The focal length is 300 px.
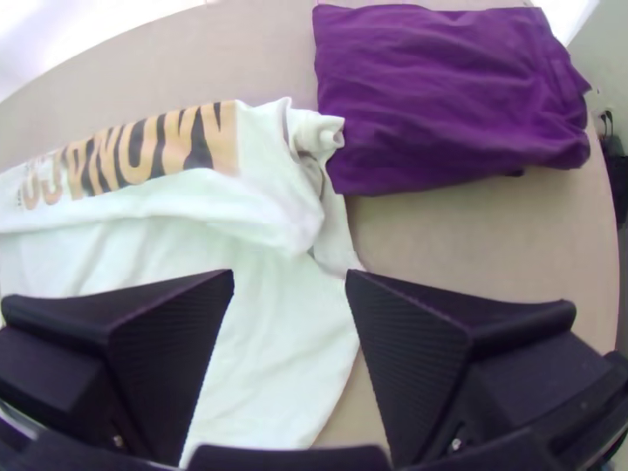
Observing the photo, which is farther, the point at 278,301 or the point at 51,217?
the point at 51,217

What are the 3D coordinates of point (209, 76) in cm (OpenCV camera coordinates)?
(-11.8, -18.0, 29.2)

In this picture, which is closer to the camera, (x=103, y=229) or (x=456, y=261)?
(x=456, y=261)

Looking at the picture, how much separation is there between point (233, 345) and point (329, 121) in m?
0.208

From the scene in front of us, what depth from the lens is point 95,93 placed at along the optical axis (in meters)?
0.313

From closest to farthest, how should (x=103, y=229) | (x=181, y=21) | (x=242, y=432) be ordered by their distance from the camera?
(x=242, y=432), (x=103, y=229), (x=181, y=21)

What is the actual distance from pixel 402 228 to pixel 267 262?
0.120m

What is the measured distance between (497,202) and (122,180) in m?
0.366

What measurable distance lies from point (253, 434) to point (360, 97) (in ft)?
1.035

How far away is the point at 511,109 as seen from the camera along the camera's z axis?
0.210m

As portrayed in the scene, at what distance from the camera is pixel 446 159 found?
0.211m

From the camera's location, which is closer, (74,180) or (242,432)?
(242,432)

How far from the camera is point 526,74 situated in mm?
211

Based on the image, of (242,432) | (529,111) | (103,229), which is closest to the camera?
(529,111)

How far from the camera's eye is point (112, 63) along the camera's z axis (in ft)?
1.040

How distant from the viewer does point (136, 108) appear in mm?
298

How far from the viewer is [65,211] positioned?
0.277 metres

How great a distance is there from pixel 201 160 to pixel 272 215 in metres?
0.080

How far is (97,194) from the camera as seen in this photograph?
268 mm

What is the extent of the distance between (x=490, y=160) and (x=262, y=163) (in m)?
0.184

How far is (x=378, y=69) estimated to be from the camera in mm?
213

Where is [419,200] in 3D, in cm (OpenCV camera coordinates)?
(9.3, -2.9, 25.2)

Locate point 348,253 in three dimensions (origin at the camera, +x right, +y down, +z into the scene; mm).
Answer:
(29, 15, 254)
